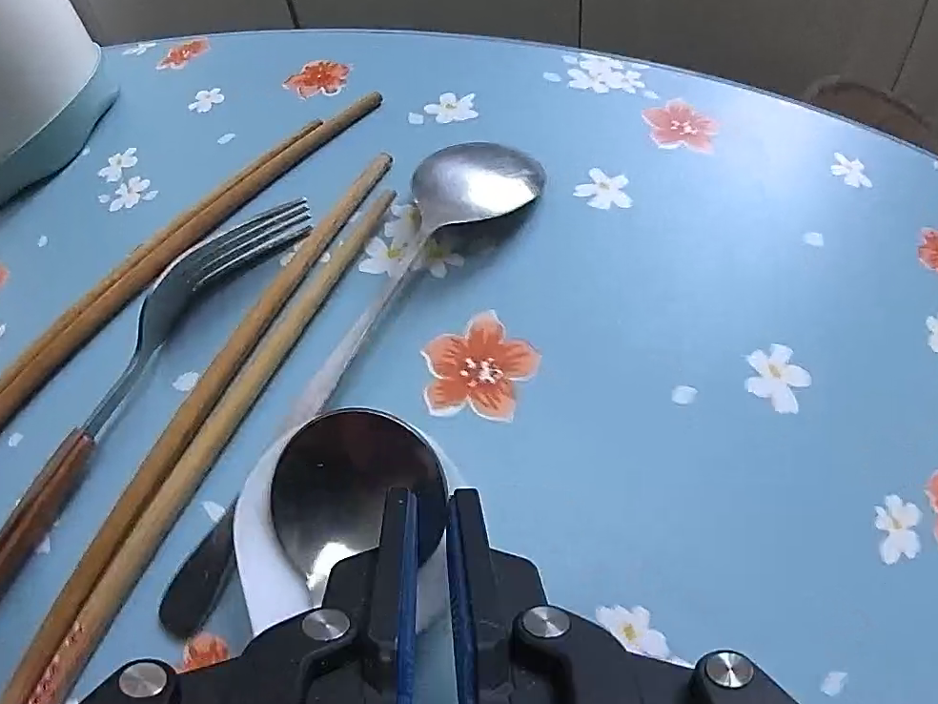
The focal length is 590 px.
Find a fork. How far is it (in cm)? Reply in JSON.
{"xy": [219, 257], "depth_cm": 17.0}
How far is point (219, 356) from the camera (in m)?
0.160
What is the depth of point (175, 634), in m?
0.129
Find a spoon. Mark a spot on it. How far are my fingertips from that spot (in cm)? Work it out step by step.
Where the fingertips would meet: at (423, 521), depth ≈ 12.9 cm
Spoon: at (336, 472), depth ≈ 12.4 cm
Ahead = object depth − fingertip depth = 12.4 − 12.9 = -0.5 cm
Right of the fingertips ≈ -1.9 cm
Down from the fingertips ≈ -1.2 cm
Distance = √(ahead² + right² + down²) = √((-0.5)² + (-1.9)² + (-1.2)²) = 2.3 cm
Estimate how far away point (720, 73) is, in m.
0.673
